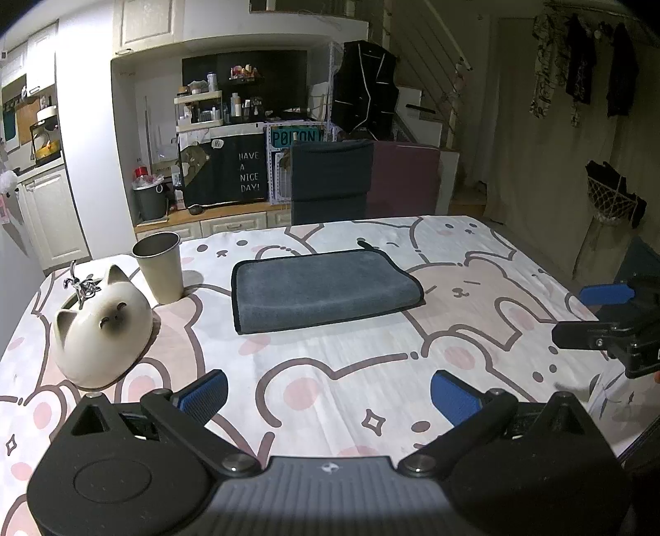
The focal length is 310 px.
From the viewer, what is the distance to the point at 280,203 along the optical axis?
7.107 feet

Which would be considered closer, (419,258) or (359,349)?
(359,349)

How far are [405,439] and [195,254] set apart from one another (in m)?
0.54

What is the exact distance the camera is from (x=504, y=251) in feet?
2.26

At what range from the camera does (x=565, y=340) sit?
0.544ft

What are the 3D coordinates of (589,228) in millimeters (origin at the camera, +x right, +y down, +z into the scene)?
(2118, -601, 1794)

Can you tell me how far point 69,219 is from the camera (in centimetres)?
161.2

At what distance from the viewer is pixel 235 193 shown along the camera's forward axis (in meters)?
2.07

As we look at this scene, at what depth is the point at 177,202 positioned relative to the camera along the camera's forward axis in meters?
2.04

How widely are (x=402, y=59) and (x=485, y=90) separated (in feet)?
4.28

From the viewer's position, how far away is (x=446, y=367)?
1.323 ft

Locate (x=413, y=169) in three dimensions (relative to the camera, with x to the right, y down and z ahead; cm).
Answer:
(60.7, -95.9, 204.1)

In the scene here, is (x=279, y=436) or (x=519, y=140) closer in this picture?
(x=279, y=436)

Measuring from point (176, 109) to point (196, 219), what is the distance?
2.738 ft

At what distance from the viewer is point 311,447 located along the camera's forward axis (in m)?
0.31

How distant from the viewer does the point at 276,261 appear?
1.890 ft

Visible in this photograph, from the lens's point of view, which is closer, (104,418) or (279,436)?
(104,418)

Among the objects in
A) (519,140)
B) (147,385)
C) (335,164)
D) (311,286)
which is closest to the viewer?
(147,385)

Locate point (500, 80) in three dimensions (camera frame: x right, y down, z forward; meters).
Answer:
(1.727, -2.235, 2.153)

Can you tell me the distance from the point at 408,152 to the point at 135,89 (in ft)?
7.01

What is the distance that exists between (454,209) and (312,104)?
62.34 inches

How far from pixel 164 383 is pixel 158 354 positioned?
56mm

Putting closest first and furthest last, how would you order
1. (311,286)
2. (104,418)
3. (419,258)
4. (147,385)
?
(104,418)
(147,385)
(311,286)
(419,258)
